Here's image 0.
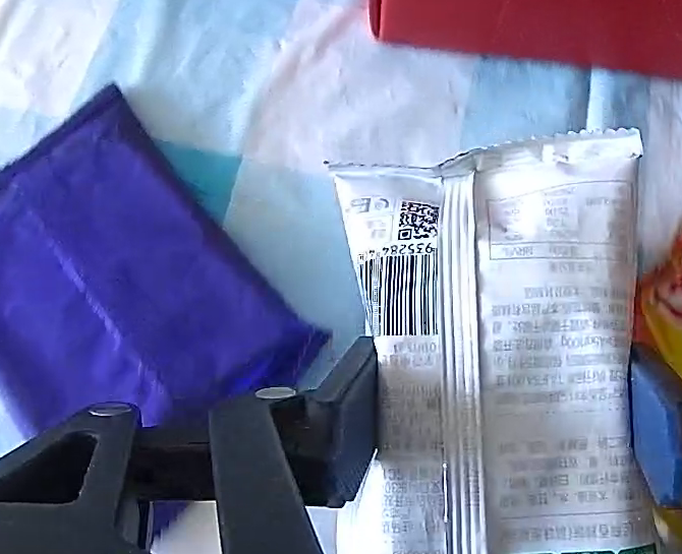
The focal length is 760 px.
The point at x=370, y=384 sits 13 centimetres from the camera.
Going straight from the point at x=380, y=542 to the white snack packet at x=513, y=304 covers 5 centimetres.
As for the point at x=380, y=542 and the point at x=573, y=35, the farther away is the point at x=573, y=35.
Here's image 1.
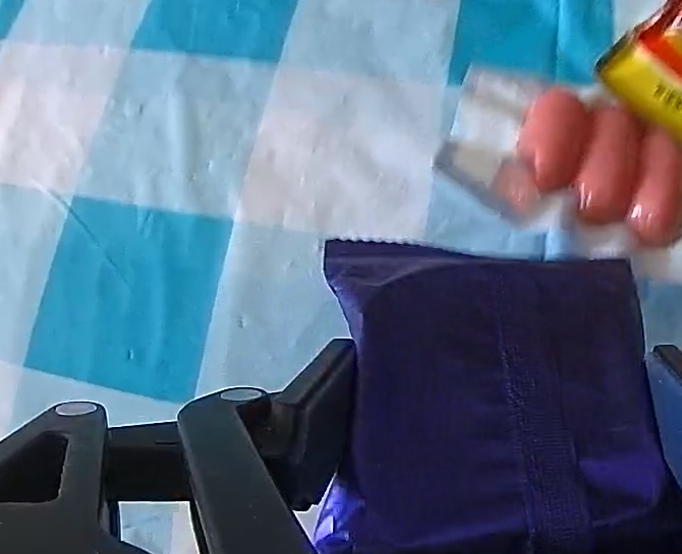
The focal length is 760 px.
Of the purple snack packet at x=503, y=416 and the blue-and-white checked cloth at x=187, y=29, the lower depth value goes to the purple snack packet.
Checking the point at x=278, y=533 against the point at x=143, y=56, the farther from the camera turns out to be the point at x=143, y=56.
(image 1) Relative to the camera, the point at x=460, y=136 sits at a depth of 22 centimetres.
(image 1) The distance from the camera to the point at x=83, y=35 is 26 centimetres.
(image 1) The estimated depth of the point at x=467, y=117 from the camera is 22 centimetres.
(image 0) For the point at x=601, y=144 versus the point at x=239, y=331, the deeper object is the point at x=239, y=331.
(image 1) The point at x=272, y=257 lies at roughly 22 centimetres from the camera.
